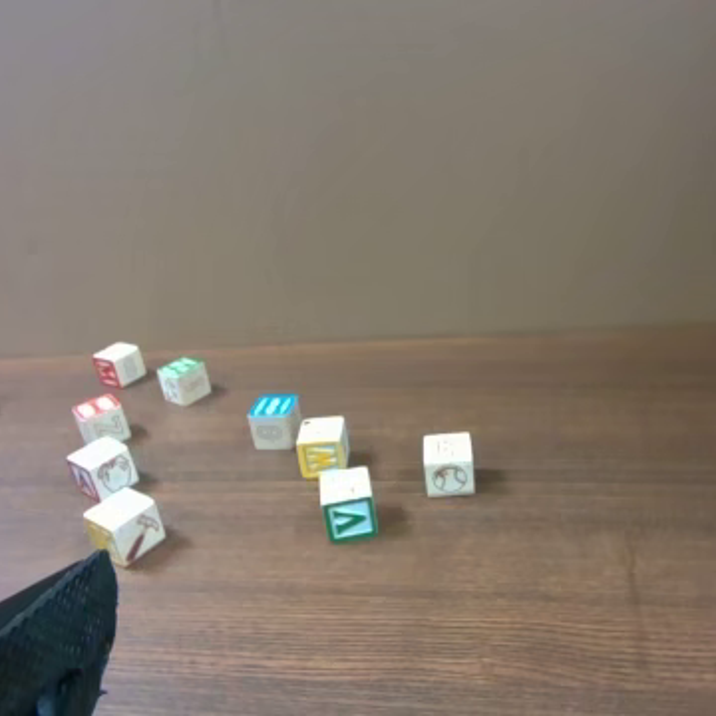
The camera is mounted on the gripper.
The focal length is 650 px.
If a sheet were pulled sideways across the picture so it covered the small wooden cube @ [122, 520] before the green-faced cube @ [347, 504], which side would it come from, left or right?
left
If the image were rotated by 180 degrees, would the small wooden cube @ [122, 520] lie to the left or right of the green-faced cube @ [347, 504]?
right
